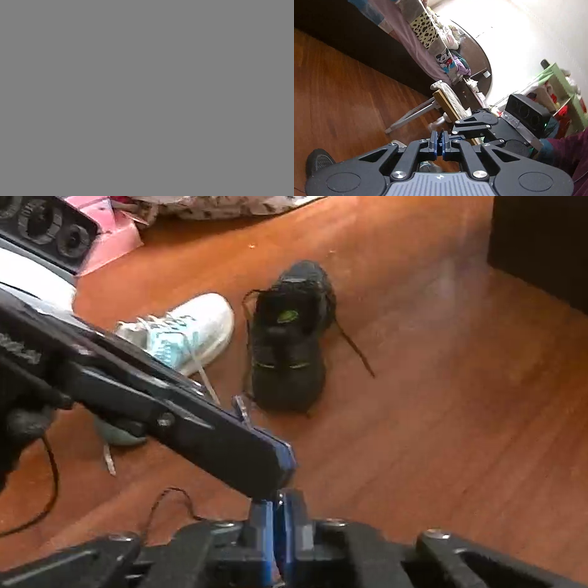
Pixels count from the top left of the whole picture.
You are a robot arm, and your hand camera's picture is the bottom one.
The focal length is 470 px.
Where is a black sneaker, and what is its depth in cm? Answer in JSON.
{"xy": [291, 334], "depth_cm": 52.4}
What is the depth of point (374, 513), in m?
0.474
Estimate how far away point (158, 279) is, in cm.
85.4
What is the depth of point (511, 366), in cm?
58.3
